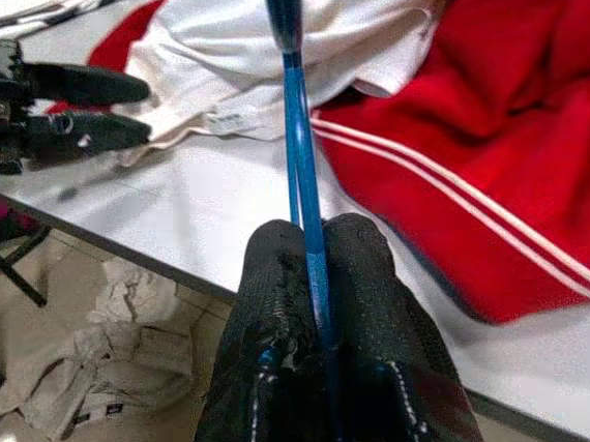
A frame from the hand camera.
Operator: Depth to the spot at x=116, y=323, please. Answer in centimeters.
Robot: 101.4 cm
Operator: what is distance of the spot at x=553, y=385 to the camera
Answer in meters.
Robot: 0.146 m
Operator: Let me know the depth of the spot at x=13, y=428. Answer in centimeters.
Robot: 93.9 cm
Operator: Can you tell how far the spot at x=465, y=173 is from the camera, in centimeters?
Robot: 20.1 cm
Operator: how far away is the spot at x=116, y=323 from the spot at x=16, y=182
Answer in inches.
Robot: 31.1 in
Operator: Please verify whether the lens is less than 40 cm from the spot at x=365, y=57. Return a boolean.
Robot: true
